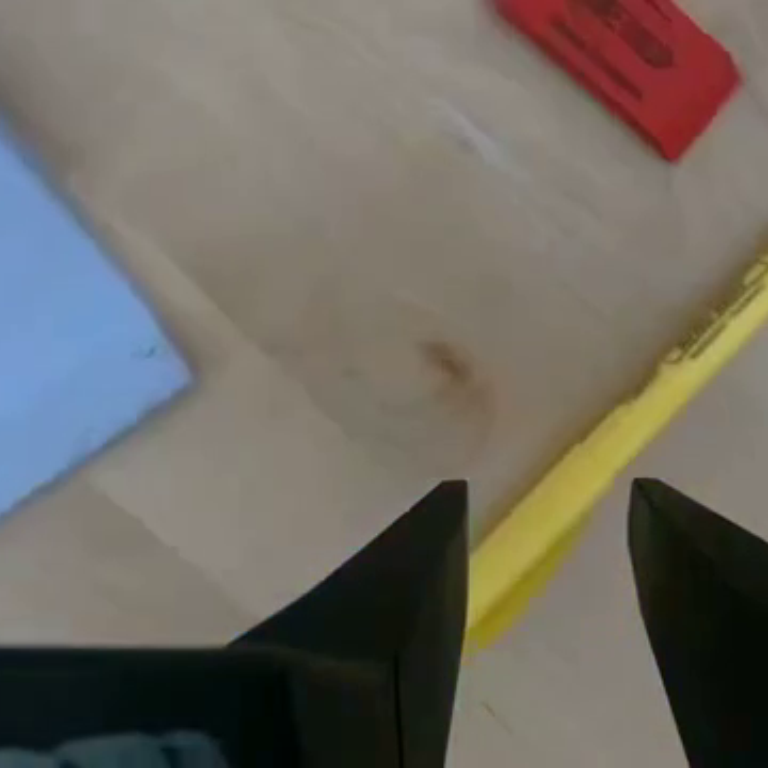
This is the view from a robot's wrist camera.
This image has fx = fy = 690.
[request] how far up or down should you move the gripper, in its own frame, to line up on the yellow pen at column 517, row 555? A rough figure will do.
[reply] down by 4 centimeters
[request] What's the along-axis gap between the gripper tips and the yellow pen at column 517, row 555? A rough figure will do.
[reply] 4 centimeters
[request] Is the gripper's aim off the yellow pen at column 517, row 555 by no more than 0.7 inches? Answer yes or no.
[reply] no
